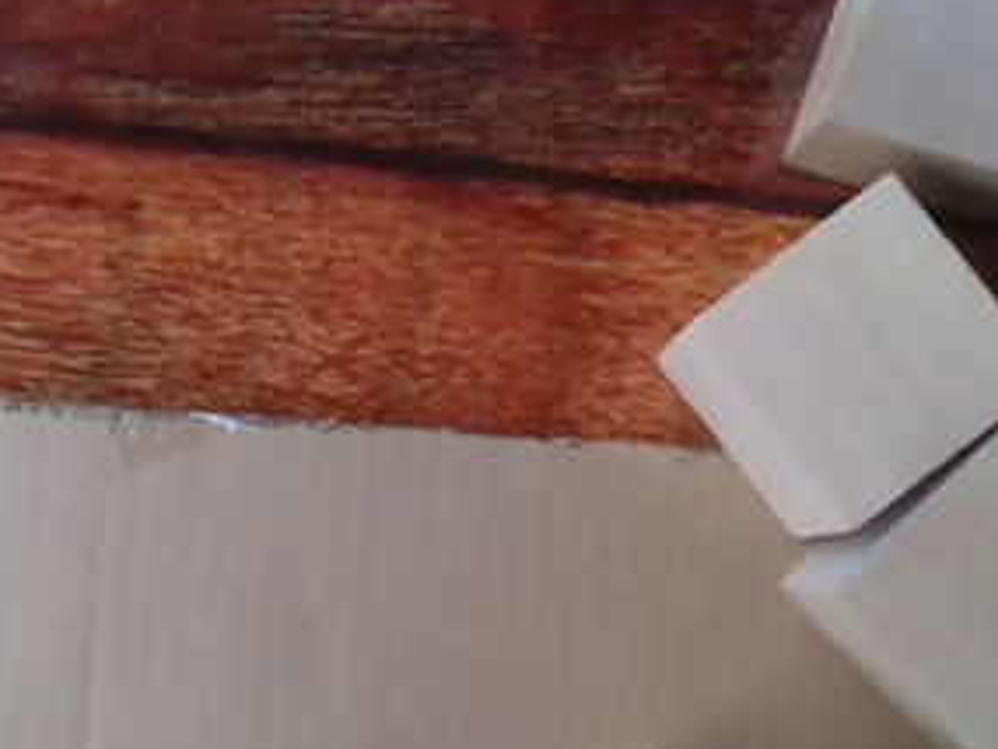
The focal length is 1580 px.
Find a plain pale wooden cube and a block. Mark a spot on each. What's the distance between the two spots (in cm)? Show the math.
Plain pale wooden cube: at (996, 600), depth ~ 35.8 cm
Block: at (856, 362), depth ~ 36.3 cm
Offset across the image ~ 6.2 cm
Depth offset = 36.3 - 35.8 = 0.5 cm
Straight-line distance = sqrt(offset across the image**2 + depth offset**2) = sqrt(6.2**2 + 0.5**2) = 6.2 cm
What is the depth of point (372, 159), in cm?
42.4
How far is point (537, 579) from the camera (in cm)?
41.8
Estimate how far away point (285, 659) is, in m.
0.417
